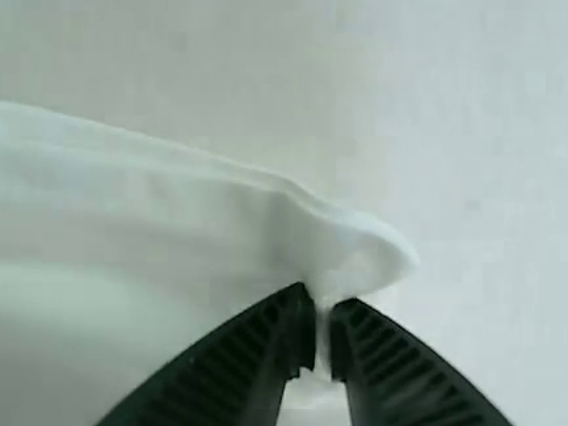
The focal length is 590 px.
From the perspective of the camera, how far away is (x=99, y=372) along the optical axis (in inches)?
6.21

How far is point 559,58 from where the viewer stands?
13.8 cm

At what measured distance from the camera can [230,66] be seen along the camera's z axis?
14.2 cm

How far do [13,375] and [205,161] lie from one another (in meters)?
0.076

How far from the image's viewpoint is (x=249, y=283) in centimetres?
15.0

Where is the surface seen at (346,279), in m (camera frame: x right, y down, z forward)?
(0.015, 0.016, 0.141)

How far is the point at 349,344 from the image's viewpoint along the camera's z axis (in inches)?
4.49

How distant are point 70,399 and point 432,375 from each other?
0.102 metres

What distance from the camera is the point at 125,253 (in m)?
0.150

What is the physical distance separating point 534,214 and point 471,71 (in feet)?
0.129

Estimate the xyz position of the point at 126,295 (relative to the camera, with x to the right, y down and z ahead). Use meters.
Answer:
(-0.039, 0.021, 0.153)

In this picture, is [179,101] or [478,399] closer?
[478,399]

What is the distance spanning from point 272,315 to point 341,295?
0.022m

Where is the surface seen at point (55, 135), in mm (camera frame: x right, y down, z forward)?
(-52, -18, 142)

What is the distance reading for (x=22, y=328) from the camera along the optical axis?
0.159m

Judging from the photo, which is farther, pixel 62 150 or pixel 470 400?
pixel 62 150

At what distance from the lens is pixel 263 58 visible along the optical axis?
0.141 metres

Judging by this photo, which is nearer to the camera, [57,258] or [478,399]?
[478,399]

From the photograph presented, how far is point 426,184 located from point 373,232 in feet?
0.061

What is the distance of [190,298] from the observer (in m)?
0.153

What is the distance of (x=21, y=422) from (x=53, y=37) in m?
0.099
